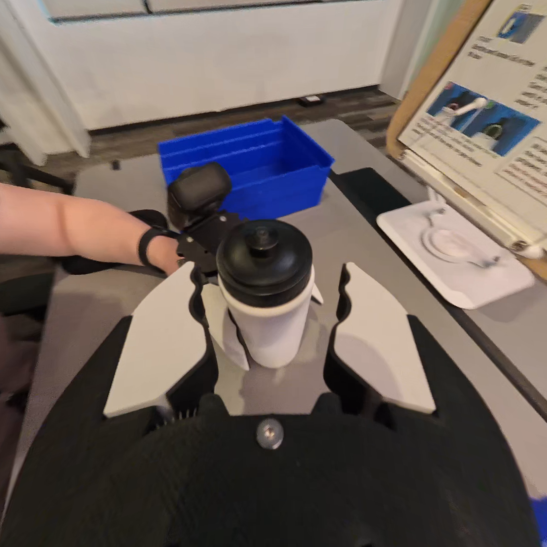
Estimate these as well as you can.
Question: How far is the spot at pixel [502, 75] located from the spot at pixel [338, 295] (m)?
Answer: Around 0.314m

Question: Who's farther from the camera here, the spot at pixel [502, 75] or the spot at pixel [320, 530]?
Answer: The spot at pixel [502, 75]

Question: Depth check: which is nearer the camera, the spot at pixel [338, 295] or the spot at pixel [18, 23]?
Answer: The spot at pixel [338, 295]

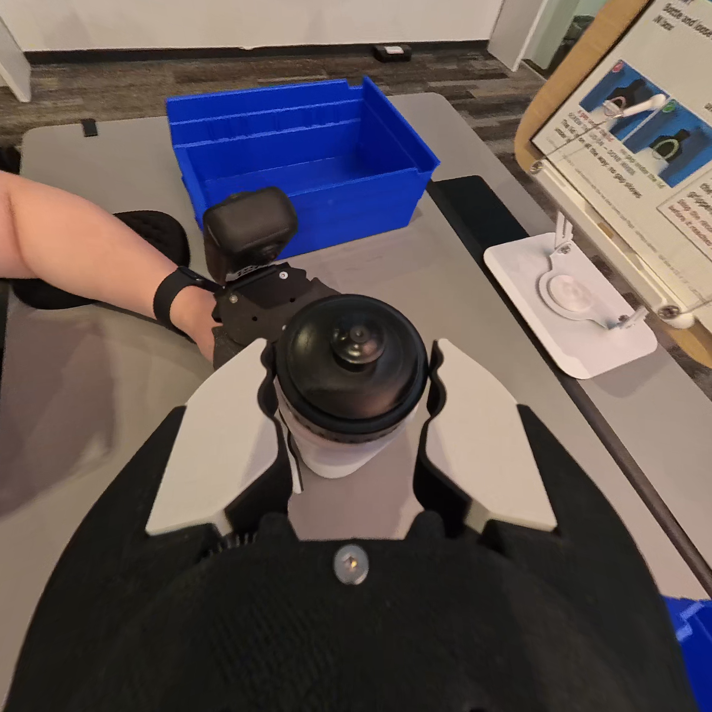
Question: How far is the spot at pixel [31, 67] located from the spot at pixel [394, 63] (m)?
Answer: Around 2.376m

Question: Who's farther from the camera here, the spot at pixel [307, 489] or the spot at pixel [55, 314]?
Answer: The spot at pixel [55, 314]

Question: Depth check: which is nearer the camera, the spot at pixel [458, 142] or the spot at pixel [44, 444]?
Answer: The spot at pixel [44, 444]

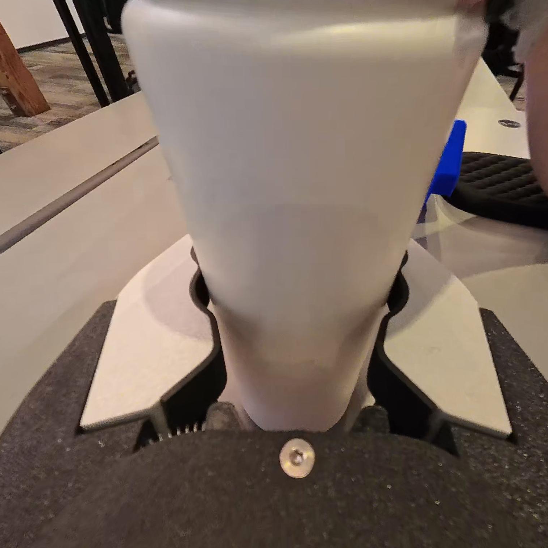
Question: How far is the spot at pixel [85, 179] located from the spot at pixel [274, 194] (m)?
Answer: Around 0.398m

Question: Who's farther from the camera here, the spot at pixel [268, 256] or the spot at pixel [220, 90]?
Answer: The spot at pixel [268, 256]

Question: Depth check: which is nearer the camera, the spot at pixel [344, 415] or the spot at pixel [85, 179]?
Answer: The spot at pixel [344, 415]

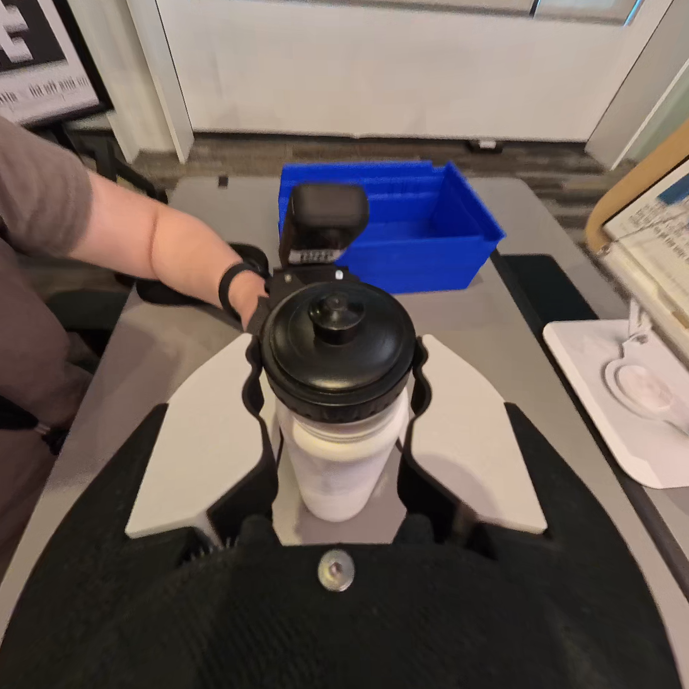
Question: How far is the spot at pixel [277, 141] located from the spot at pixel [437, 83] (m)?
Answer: Around 1.298m

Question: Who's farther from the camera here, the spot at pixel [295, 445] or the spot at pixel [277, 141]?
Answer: The spot at pixel [277, 141]

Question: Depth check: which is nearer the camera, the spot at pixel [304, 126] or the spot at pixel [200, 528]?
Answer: The spot at pixel [200, 528]

